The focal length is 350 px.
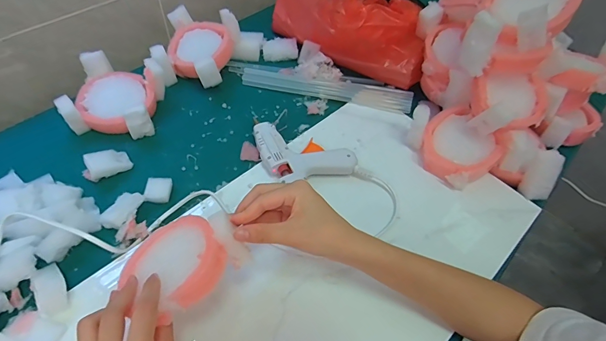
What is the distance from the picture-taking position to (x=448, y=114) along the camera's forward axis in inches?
19.83

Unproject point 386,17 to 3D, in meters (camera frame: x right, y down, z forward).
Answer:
(0.122, -0.224, 0.517)

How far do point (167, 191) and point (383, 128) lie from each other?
310 mm

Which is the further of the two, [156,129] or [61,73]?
[61,73]

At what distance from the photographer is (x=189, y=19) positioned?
58.3cm

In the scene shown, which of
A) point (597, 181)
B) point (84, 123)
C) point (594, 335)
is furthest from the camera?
point (597, 181)

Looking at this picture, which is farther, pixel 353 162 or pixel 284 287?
pixel 353 162

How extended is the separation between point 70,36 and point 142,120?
0.880ft

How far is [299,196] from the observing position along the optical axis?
0.316 metres

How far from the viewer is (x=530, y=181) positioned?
46.7 centimetres

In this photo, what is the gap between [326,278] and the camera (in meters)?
0.383

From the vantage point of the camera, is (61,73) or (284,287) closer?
(284,287)

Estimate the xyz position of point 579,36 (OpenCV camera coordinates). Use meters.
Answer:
(0.901, -0.435, 1.147)

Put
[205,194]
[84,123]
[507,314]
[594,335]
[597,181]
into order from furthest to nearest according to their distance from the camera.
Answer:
[597,181] → [84,123] → [205,194] → [507,314] → [594,335]

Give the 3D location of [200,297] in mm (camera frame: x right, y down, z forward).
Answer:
(-83, 103, 287)

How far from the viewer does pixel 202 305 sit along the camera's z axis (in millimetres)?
353

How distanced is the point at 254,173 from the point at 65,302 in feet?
0.788

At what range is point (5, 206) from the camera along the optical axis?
0.393 metres

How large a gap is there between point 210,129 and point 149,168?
101 millimetres

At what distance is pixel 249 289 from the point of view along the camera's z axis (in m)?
0.369

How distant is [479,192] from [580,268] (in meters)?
1.134

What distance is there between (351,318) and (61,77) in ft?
2.050

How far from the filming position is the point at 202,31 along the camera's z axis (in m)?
0.573
